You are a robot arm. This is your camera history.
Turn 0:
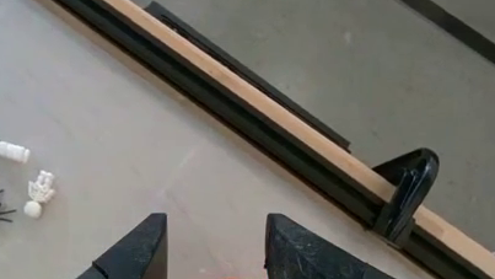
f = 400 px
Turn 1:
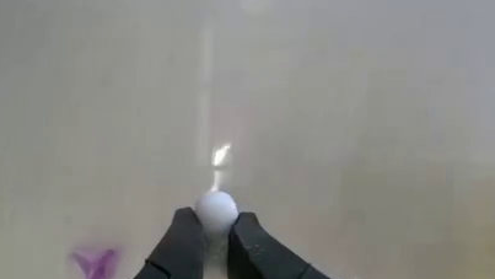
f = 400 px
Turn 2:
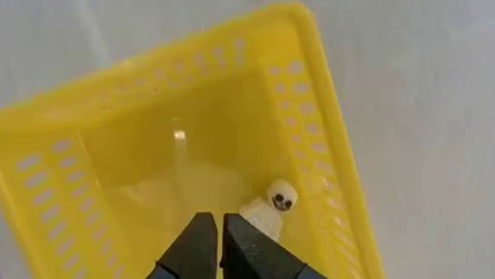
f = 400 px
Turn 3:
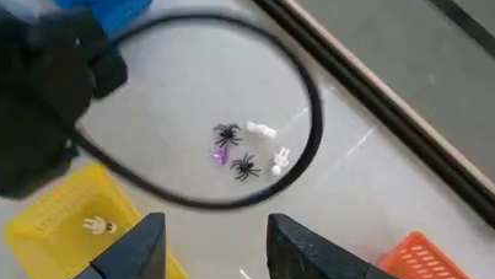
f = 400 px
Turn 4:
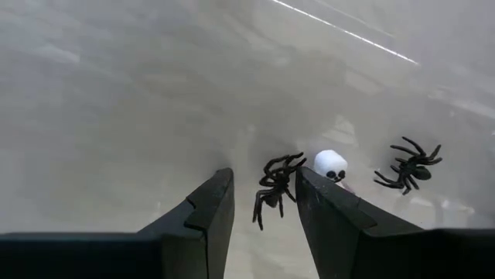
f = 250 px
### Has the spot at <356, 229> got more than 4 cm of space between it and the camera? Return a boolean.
true

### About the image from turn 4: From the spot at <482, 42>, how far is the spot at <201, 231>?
about 11.4 cm

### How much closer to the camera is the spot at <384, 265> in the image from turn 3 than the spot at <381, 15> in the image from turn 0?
107.4 cm

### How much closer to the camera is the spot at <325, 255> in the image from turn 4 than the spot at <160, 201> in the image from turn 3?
35.1 cm

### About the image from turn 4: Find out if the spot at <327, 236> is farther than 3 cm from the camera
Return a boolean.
true

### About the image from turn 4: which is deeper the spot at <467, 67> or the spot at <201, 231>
the spot at <467, 67>

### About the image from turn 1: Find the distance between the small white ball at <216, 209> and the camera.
about 10.2 cm

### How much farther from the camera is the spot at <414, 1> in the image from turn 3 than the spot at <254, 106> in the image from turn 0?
136.3 cm

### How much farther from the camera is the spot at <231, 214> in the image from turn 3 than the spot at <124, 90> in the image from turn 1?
26.9 cm

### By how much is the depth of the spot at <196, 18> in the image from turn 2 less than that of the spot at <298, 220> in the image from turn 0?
14.1 cm

